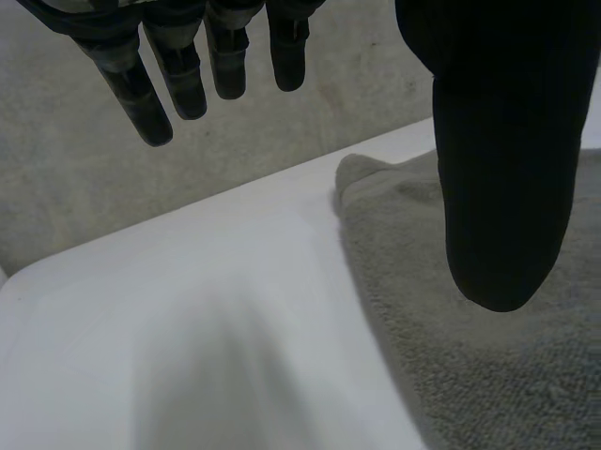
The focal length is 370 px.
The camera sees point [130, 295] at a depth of 40 cm.
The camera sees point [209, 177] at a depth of 64 cm.
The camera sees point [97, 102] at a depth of 54 cm.
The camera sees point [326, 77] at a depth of 67 cm.
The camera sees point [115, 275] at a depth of 46 cm.
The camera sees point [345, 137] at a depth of 72 cm.
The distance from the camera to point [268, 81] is 63 cm.
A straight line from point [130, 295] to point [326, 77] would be 50 cm long.
